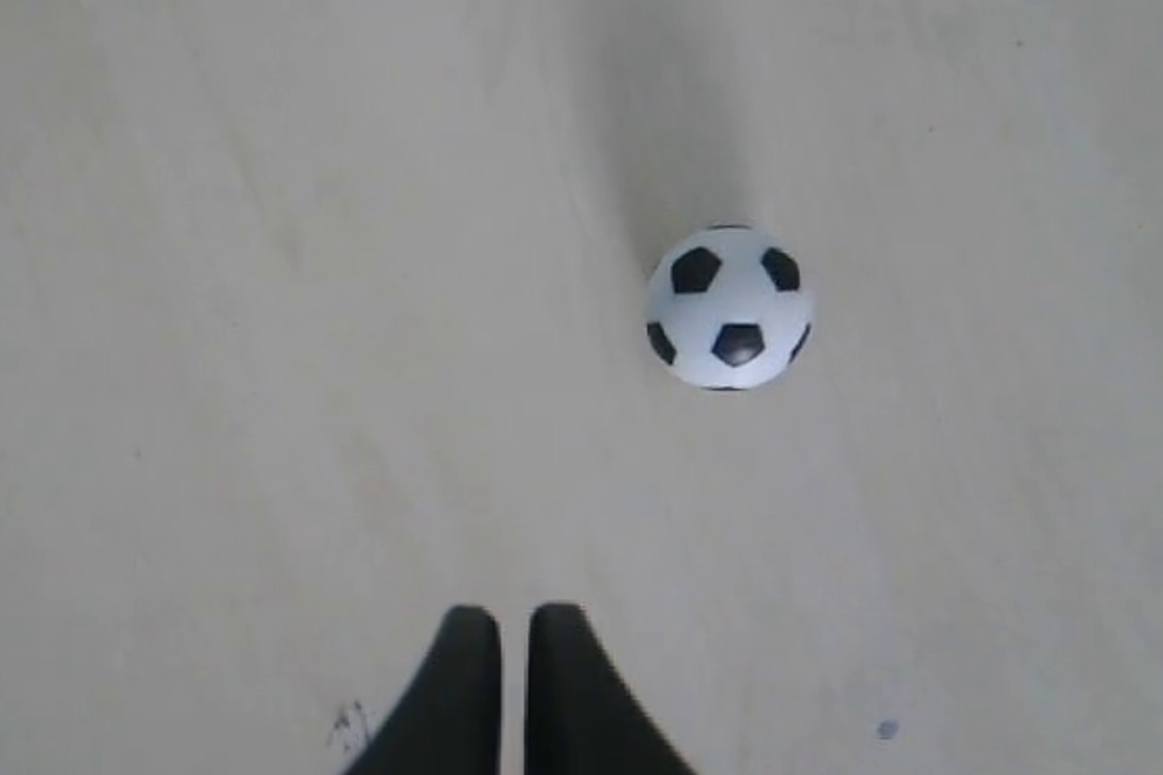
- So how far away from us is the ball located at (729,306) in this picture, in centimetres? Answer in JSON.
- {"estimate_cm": 20.7}
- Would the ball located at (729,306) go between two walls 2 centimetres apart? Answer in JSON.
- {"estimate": false}
